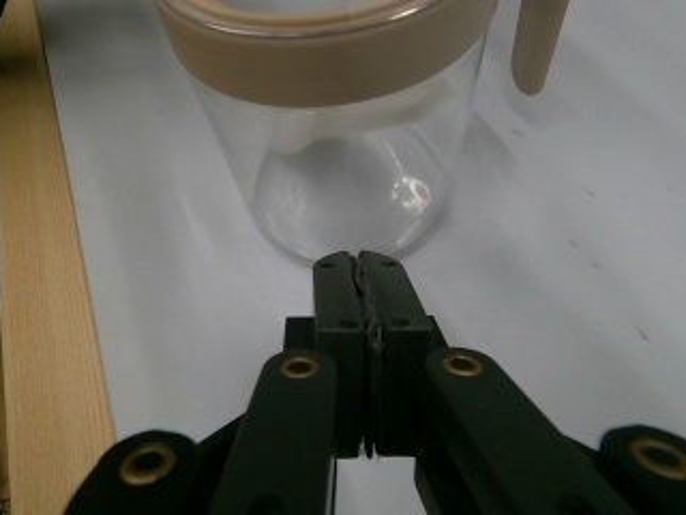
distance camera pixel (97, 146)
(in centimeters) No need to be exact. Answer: 20cm
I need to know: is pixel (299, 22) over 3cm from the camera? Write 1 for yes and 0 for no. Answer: 1
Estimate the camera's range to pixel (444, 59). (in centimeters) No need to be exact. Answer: 9cm
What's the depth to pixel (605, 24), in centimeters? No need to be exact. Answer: 21cm
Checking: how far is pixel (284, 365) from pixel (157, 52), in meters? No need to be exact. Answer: 0.21m
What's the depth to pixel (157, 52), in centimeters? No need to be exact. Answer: 23cm
